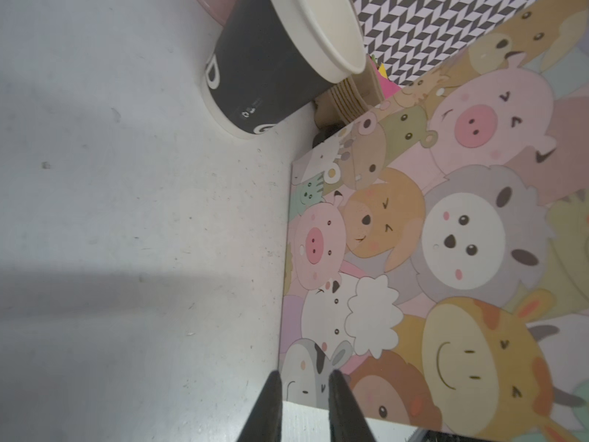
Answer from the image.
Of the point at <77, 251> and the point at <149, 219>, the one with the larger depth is the point at <149, 219>.
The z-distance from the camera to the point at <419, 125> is 0.174m.
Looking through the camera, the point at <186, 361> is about 0.142m away.
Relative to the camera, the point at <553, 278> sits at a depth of 0.100m.
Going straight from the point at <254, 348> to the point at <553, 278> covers 0.173m.
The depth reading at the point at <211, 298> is 0.165m.
